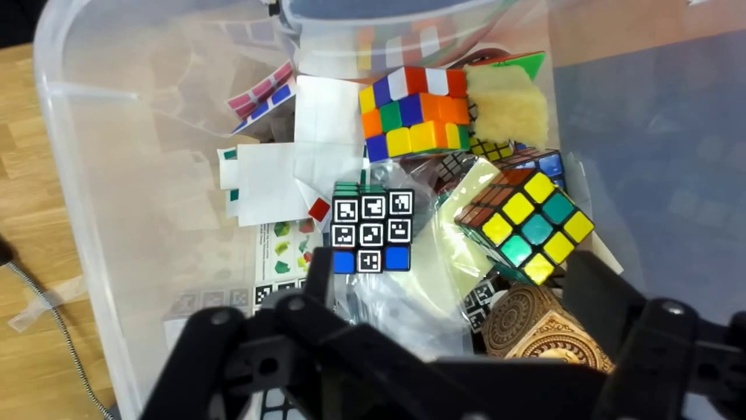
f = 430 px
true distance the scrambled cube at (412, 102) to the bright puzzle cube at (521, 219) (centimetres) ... 10.2
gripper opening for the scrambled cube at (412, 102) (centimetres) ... 7.9
